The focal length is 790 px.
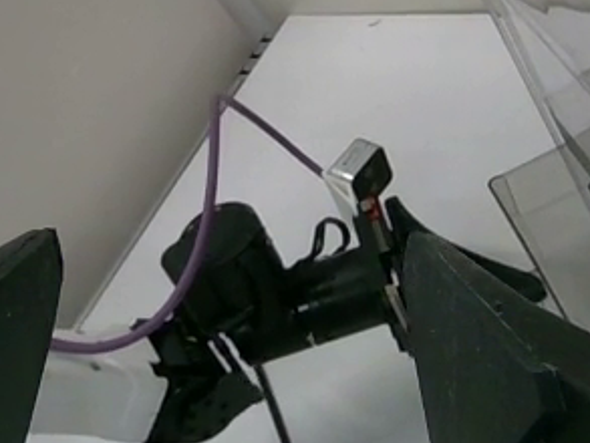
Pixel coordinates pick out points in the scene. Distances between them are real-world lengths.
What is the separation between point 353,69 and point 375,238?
428 mm

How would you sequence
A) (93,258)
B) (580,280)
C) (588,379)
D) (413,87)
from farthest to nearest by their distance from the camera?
(93,258) > (413,87) > (580,280) > (588,379)

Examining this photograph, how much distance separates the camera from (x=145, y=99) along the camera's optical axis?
994mm

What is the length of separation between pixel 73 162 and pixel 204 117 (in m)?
0.205

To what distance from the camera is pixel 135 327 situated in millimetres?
535

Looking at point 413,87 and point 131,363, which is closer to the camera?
point 131,363

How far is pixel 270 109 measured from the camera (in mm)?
962

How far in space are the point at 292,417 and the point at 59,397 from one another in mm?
262

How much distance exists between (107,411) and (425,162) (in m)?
0.413

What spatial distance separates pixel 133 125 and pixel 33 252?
87.7 cm

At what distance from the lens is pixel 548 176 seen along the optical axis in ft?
2.279

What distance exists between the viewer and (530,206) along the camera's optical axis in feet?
2.260

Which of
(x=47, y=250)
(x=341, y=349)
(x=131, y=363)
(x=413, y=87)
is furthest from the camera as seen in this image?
(x=413, y=87)

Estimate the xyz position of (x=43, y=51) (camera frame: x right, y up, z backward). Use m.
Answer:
(-0.290, 0.195, -0.883)

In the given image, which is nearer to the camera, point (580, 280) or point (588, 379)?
point (588, 379)

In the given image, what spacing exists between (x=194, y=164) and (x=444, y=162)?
34.6cm

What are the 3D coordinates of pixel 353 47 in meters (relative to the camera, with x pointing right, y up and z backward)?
(0.070, 0.210, -0.943)

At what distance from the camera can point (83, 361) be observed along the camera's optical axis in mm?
485

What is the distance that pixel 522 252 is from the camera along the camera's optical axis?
2.187ft

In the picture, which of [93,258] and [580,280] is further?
[93,258]

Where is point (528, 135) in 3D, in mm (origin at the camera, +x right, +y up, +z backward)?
(214, 79, -732)

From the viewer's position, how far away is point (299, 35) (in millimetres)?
1020

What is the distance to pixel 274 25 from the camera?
1.106 m
